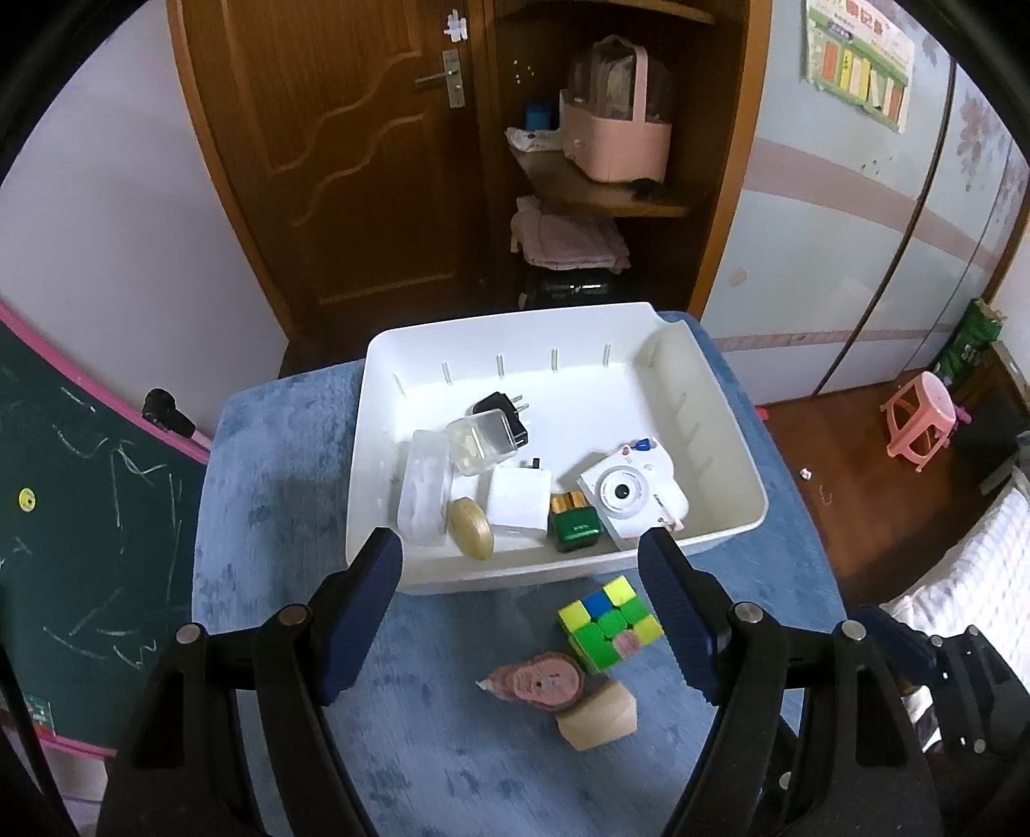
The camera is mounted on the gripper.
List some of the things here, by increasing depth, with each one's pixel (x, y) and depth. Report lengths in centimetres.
beige wooden block: [608, 714], 22.7 cm
rubik's cube: [604, 628], 24.1 cm
brown oval object: [549, 681], 25.1 cm
brown oval object: [468, 525], 29.8 cm
green battery pack: [574, 524], 30.0 cm
clear plastic container: [424, 500], 30.7 cm
white instant camera: [634, 490], 31.2 cm
white power adapter: [518, 499], 32.2 cm
clear plastic container: [478, 442], 35.0 cm
black power plug: [510, 408], 37.9 cm
white plastic bin: [593, 381], 42.4 cm
pink storage box: [606, 150], 60.4 cm

